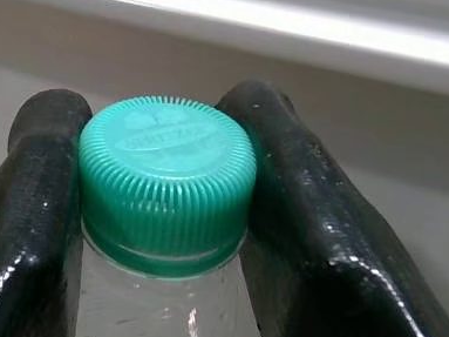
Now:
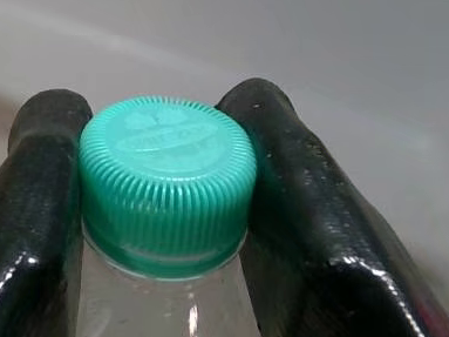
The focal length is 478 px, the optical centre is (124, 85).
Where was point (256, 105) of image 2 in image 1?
on the gripper
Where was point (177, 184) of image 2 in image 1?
moved
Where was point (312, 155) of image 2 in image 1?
on the gripper
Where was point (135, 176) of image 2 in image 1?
moved
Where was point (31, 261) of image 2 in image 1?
on the gripper
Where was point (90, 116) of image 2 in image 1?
on the gripper
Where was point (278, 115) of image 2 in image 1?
on the gripper
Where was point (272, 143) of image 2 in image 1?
on the gripper
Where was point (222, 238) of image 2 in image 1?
on the gripper
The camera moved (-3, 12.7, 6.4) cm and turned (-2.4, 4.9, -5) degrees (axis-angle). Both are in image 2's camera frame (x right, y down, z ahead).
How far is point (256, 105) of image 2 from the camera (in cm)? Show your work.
In image 1: it moves with the camera, so can't triangulate
Depth ≈ 8.5 cm
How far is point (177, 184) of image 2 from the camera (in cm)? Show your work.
In image 1: it moved, so can't triangulate
Depth ≈ 6.8 cm
